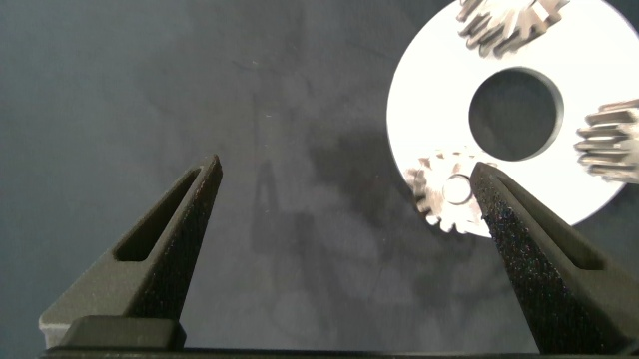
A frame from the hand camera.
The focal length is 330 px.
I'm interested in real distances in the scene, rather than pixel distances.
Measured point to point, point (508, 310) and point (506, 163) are 9.0 centimetres apart.
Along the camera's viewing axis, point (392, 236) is 19.3 centimetres out.
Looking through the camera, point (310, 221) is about 19.6 centimetres away.
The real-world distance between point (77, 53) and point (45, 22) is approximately 2.7 centimetres.
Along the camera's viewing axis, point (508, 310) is 19.3 centimetres out.
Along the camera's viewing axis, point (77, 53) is 19.8 centimetres out.
